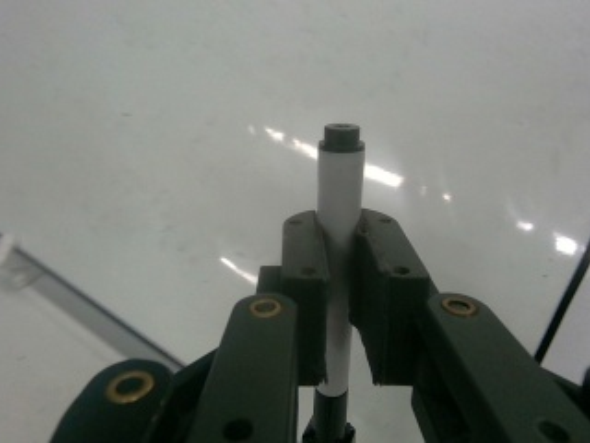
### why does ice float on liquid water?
Ice is less dense than liquid water because its molecules spread out as it freezes.

### For this image, determine the depth of the marker located at (338, 240). Reply in plain English.
Around 97 millimeters.

### Figure out whether the spot at (491, 213) or the point located at (188, 139) is nearer the camera. Reply in plain English.
That's the spot at (491, 213).

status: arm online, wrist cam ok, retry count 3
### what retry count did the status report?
The status reported a retry count of 3.

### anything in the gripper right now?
a white marker-like pen

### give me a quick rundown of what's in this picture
A dark two-jaw gripper has a slim white cylinder with dark ends between its jaws, over a shiny pale surface with light reflections.

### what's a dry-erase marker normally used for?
It's used for writing or drawing on a whiteboard so it can be wiped off later.

### Where along the depth axis is the spot at (74, 218), counting from the camera? Reply in plain English.
Approximately 237 millimeters.

